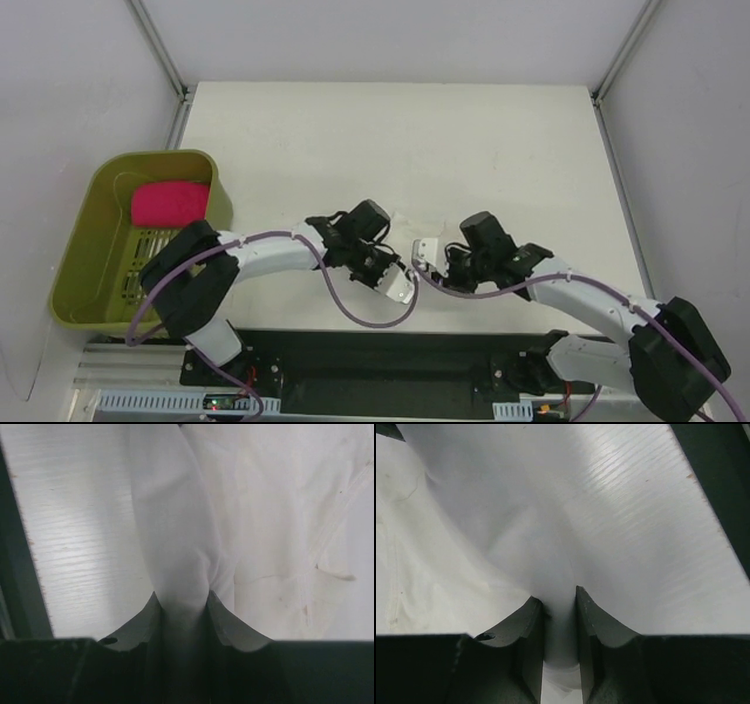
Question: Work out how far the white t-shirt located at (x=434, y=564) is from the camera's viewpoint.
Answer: About 186 mm

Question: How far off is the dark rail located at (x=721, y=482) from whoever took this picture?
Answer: About 129 mm

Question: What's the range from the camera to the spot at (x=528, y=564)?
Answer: About 157 mm

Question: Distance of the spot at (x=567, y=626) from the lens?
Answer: About 135 mm

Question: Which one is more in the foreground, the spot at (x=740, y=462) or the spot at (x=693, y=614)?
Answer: The spot at (x=740, y=462)

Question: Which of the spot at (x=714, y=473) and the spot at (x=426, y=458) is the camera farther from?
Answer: The spot at (x=426, y=458)

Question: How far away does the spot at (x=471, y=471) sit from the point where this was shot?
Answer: About 152 mm

